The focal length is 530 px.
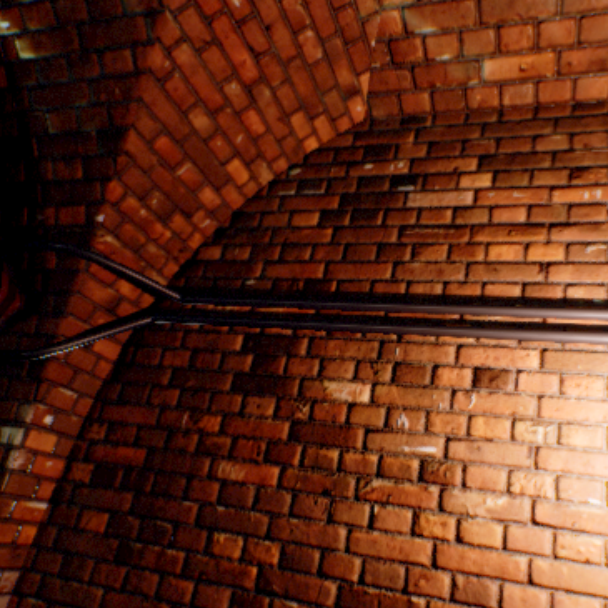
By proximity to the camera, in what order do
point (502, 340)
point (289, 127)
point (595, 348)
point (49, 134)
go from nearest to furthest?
point (595, 348)
point (502, 340)
point (49, 134)
point (289, 127)

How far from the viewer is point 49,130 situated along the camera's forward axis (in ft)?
7.96

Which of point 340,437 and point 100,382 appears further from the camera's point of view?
point 100,382

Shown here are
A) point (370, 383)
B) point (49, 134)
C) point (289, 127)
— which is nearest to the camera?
point (370, 383)

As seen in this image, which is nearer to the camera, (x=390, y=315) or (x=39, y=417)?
(x=390, y=315)

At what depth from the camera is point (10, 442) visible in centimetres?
232

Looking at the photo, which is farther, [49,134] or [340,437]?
[49,134]

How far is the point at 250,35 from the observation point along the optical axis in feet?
7.39

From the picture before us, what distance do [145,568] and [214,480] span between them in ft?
1.35

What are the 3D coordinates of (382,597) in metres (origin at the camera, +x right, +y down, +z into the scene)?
(0.27, 0.99, 1.70)

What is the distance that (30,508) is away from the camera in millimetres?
2331

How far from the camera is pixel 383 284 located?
2.26m

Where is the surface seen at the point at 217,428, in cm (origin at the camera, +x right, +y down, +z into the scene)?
(-35, 53, 225)

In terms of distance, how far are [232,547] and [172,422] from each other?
2.01 feet

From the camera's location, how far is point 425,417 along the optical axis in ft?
6.32

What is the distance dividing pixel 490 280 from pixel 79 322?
1.74m

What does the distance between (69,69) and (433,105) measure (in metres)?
1.53

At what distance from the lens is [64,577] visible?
221 cm

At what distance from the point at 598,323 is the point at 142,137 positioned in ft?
6.26

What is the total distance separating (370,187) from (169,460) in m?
1.50

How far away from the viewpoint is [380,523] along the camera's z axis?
1.81 m

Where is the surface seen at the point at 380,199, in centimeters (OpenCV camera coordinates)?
(37, -47, 247)

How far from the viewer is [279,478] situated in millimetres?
2042
